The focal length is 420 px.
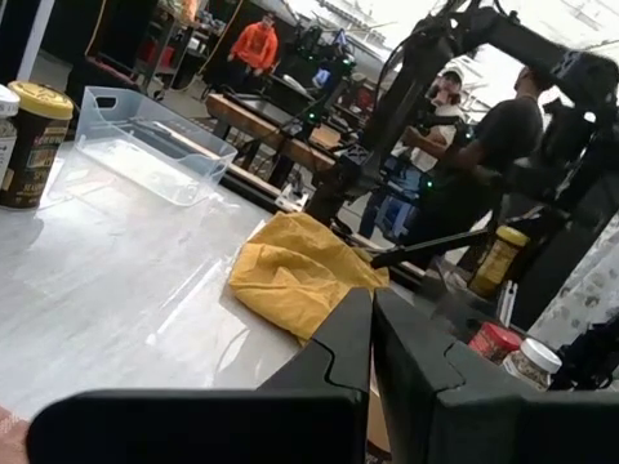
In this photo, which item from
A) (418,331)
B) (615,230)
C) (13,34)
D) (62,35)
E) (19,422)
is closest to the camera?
(418,331)

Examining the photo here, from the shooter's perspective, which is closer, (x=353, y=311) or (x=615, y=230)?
(x=353, y=311)

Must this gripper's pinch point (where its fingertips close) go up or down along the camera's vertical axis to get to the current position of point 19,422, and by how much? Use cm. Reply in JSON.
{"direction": "down", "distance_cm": 8.4}

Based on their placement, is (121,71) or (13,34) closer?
(13,34)

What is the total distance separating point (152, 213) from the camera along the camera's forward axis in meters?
0.533

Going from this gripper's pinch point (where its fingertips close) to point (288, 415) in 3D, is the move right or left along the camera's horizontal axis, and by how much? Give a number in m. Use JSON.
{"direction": "left", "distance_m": 0.019}

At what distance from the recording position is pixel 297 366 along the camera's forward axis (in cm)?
6.5

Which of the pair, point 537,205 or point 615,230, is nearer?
point 537,205

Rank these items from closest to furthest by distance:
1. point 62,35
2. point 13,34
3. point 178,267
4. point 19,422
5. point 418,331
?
point 418,331
point 19,422
point 178,267
point 13,34
point 62,35

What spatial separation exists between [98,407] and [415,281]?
782 mm

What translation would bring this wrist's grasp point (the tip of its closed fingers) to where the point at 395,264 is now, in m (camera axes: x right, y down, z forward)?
(0.148, 0.043, 0.686)

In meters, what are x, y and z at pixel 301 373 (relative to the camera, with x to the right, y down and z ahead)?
(-0.001, 0.021, 0.063)

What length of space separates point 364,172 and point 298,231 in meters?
0.170

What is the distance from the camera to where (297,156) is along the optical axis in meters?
1.781

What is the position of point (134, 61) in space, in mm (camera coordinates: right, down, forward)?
(-1429, -1404, 3518)

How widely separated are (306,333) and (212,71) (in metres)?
4.198

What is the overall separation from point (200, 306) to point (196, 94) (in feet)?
14.270

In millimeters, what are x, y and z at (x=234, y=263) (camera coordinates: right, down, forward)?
(-91, 39, 516)

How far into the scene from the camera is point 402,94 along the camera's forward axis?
0.692m

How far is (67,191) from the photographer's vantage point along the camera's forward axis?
0.477 m

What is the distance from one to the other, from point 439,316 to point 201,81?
418.5cm

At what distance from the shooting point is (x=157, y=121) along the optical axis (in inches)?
26.72

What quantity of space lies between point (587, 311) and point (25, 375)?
3.237 metres

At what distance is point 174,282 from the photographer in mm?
425

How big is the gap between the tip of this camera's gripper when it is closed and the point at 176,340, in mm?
284

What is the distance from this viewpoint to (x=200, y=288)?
0.440 metres

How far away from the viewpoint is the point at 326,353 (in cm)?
6.9
